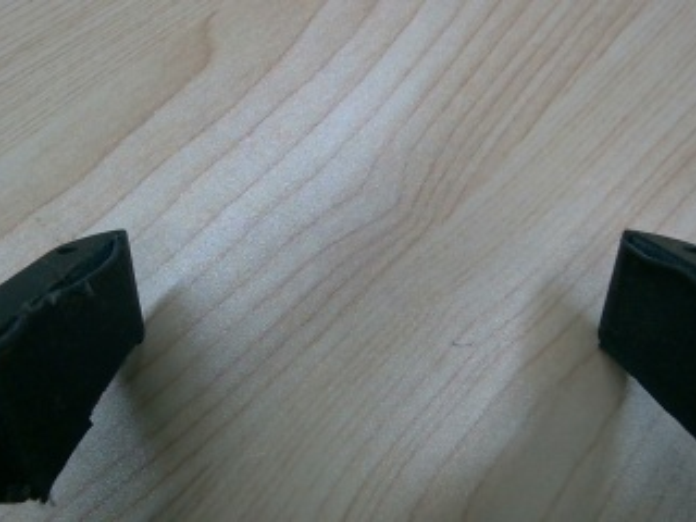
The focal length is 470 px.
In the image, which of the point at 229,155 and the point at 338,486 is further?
the point at 229,155

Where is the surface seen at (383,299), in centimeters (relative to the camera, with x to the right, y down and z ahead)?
(0.7, 0.8, 9.9)

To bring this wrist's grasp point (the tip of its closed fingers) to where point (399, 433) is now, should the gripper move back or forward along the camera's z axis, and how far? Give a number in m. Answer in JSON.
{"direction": "back", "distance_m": 0.019}

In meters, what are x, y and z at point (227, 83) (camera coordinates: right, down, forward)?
(-0.031, -0.045, 0.119)

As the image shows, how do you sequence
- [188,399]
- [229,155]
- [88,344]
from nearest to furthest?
[88,344]
[188,399]
[229,155]

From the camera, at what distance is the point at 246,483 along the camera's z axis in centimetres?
8.5

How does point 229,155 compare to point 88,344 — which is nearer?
point 88,344

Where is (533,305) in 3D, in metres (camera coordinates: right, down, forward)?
(0.039, 0.009, 0.099)

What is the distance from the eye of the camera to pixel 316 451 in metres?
0.087

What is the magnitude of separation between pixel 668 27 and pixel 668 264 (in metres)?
0.097

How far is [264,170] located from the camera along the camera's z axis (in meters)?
0.110

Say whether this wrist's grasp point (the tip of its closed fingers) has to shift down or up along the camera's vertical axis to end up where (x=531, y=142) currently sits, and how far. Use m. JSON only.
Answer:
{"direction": "up", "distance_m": 0.024}

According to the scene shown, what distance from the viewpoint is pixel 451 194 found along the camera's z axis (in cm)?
10.9

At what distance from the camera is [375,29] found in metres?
0.128

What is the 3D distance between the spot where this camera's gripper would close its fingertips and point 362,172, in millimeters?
16

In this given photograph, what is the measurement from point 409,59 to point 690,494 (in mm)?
112

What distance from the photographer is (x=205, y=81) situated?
0.392ft

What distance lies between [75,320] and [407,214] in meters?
0.069

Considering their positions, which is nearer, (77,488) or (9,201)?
(77,488)

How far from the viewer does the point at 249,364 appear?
3.66 inches

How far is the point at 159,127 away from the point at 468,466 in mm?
102

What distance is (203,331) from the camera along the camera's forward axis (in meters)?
0.095

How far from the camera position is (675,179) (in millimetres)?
112

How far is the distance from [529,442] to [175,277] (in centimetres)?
7.8

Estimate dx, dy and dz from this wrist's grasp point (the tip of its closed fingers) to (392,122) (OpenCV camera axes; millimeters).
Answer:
(9, -29, 8)

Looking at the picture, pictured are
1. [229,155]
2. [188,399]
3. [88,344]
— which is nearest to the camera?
[88,344]

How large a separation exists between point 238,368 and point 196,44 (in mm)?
87
